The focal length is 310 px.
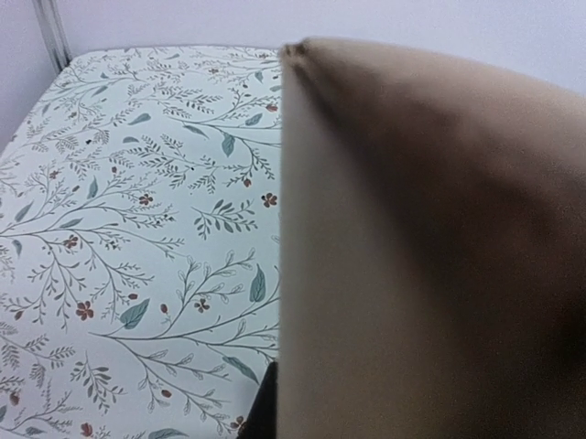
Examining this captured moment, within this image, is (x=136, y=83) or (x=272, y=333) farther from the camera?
(x=136, y=83)

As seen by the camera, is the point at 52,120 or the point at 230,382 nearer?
the point at 230,382

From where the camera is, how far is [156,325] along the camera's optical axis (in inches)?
9.12

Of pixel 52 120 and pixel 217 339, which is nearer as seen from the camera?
pixel 217 339

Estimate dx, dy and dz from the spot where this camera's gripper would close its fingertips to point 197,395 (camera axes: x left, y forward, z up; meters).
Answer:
(0.072, 0.113, -0.086)

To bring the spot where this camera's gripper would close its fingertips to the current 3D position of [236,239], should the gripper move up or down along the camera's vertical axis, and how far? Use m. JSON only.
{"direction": "up", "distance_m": 0.030}

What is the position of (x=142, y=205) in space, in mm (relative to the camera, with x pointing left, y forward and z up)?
(149, 292, 10)

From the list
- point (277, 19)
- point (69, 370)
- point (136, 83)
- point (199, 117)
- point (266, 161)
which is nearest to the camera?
point (69, 370)

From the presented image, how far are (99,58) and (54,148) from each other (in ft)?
0.777

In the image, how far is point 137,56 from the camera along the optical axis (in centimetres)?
44.9

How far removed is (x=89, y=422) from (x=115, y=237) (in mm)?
172

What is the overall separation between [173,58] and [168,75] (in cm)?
5.7

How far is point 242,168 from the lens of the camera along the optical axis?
13.08 inches

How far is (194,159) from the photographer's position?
332mm

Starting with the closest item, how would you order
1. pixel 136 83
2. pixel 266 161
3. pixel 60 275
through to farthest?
pixel 60 275 → pixel 266 161 → pixel 136 83

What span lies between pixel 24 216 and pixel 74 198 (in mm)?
70

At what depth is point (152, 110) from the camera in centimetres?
37.3

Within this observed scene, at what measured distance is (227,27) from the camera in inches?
18.00

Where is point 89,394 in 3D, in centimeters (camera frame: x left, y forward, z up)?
(16.3, 18.9, -14.6)

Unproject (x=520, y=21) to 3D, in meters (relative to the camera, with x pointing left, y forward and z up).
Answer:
(-0.423, 0.388, 0.356)

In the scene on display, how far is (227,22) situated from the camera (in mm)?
447

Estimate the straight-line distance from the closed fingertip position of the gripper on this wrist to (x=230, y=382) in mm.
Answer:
152

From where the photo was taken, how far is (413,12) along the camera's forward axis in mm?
417

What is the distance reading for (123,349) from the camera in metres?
0.215

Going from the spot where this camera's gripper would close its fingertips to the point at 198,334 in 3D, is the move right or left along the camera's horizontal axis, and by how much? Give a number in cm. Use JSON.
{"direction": "left", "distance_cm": 7.5}

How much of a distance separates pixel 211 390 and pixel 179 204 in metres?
0.177

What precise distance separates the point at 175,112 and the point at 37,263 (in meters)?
0.250
